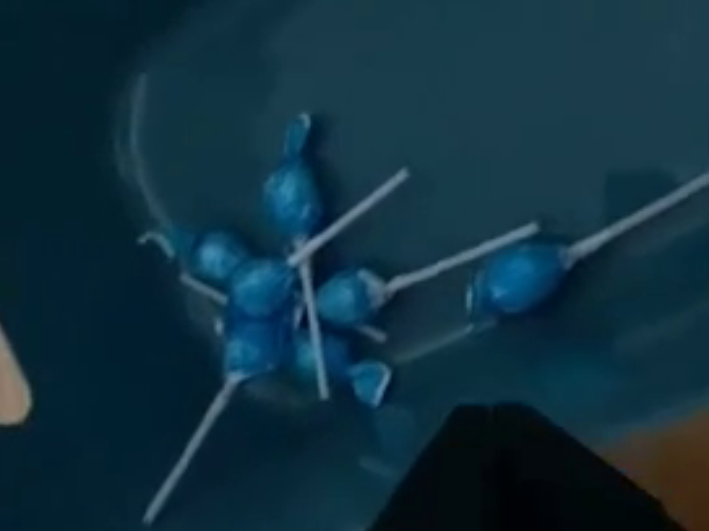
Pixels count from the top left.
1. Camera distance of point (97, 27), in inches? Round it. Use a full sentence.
Along the camera's viewing axis, point (97, 27) is 11 in out.
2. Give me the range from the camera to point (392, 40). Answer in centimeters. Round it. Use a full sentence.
The range from the camera to point (392, 40) is 27 cm.
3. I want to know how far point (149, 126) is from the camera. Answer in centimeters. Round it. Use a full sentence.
Point (149, 126) is at a depth of 32 cm.
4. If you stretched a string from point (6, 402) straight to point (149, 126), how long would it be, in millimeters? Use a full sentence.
As the crow flies, point (6, 402) to point (149, 126) is 157 mm.
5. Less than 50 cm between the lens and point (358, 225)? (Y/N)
Y.
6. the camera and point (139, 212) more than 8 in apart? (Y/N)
Y.
